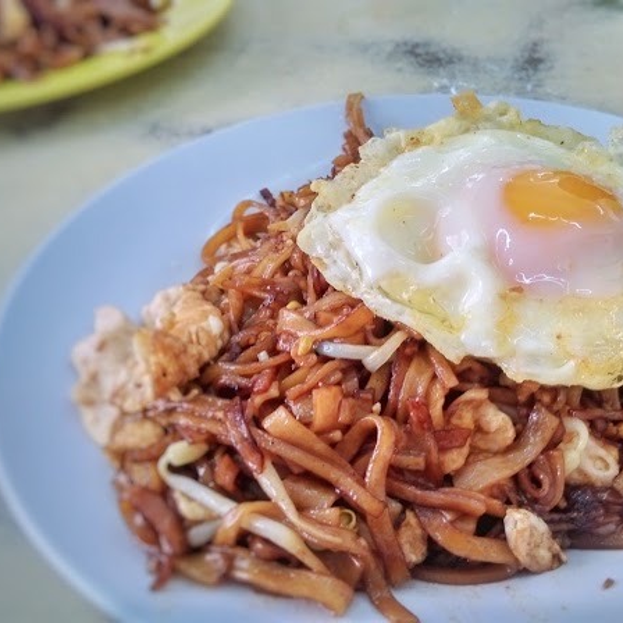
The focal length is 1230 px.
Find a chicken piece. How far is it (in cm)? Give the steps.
Position in the image: (143, 356)
Edge pixels: (78, 405), (212, 303)
Span in the image = √((212 − 78)² + (405 − 303)²) = 168 px
Real span ≈ 4.0 cm
Distance from the camera = focal length × real span ÷ span in the image = 1230 × 4.0 ÷ 168 = 29.3 cm
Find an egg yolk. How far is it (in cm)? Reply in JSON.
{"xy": [559, 199], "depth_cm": 32.7}
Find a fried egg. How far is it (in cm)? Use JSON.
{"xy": [527, 245], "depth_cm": 32.1}
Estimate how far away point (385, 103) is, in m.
0.392
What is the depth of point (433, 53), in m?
0.415
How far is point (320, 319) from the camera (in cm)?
32.7
